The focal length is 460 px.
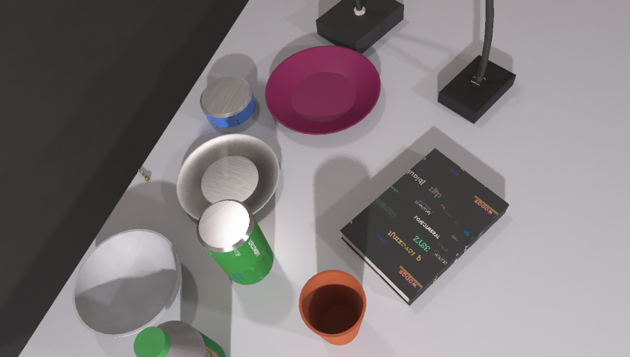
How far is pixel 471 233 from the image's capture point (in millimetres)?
581

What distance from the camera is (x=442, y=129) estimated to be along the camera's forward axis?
696 mm

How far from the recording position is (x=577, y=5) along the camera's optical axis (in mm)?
791

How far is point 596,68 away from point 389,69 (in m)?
0.32

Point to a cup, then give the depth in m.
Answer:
(333, 306), 0.576 m

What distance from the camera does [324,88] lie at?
75.9cm

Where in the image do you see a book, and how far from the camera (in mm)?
[423, 224], 595 mm

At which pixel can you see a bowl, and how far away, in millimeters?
(126, 283), 626 millimeters

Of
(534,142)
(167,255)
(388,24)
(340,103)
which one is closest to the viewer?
(167,255)

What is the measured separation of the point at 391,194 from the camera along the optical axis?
622 mm

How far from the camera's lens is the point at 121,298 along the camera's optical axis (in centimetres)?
61.6

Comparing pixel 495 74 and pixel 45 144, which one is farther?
pixel 45 144

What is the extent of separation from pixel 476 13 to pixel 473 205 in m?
0.39

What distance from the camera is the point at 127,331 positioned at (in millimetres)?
570

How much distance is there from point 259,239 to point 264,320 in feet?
0.37

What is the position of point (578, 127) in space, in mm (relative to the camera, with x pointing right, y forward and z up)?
(379, 669, 73)

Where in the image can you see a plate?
[322, 90]

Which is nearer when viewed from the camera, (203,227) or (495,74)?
(203,227)

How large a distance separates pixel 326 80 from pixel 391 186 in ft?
0.78

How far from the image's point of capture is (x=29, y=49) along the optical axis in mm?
872

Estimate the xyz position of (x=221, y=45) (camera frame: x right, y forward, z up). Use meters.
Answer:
(-0.171, 0.847, 0.241)
